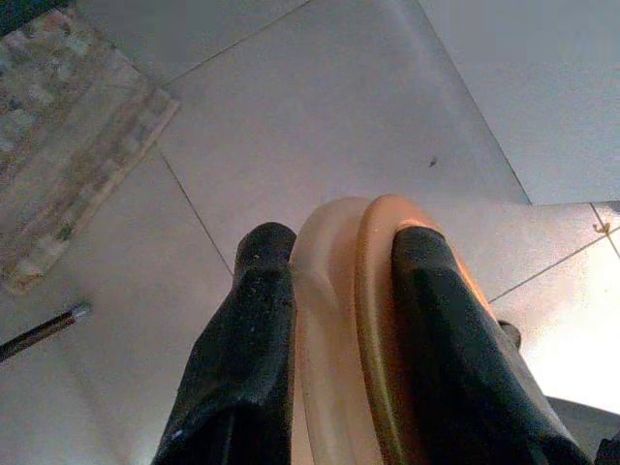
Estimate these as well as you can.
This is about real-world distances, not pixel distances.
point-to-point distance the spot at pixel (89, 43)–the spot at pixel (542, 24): 27 inches
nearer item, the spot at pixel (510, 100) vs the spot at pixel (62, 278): The spot at pixel (510, 100)
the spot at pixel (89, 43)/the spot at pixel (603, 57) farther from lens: The spot at pixel (89, 43)
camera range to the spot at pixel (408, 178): 26 inches
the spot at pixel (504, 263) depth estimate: 26 inches
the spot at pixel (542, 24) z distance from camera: 17 inches
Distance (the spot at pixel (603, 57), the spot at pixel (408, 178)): 12 inches
